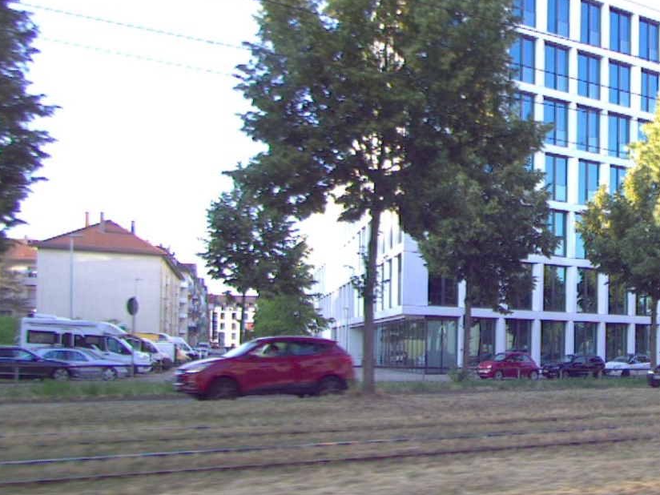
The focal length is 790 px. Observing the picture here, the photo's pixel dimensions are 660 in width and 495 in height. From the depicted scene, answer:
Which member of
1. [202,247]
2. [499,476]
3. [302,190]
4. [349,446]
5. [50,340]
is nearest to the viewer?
[499,476]

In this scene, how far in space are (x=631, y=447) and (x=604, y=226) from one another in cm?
2806

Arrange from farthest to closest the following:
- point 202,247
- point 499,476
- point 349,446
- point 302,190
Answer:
1. point 202,247
2. point 302,190
3. point 349,446
4. point 499,476

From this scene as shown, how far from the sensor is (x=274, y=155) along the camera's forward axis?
673 inches

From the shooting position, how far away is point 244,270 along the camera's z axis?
27587 millimetres

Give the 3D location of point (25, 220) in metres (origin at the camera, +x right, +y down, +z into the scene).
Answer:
(-5.21, -0.38, 15.48)

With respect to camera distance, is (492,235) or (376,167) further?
(492,235)

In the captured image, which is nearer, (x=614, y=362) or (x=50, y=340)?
(x=614, y=362)

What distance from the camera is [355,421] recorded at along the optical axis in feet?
42.4

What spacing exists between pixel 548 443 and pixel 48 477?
5.86 metres

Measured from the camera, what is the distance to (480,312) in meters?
46.8

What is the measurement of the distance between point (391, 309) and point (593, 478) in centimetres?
4093

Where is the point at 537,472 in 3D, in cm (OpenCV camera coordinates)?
(198, 207, 724)

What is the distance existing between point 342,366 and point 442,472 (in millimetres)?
13070

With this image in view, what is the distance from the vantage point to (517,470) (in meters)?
7.32

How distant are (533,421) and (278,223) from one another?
1771cm

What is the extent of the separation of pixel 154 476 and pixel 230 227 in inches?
780

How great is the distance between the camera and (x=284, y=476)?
314 inches

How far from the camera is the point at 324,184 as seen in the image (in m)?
18.8

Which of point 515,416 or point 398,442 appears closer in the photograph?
point 398,442

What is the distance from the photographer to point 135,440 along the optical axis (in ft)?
35.5

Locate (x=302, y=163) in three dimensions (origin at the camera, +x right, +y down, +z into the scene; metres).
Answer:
(-0.51, -1.68, 17.50)

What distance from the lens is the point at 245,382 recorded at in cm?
1958
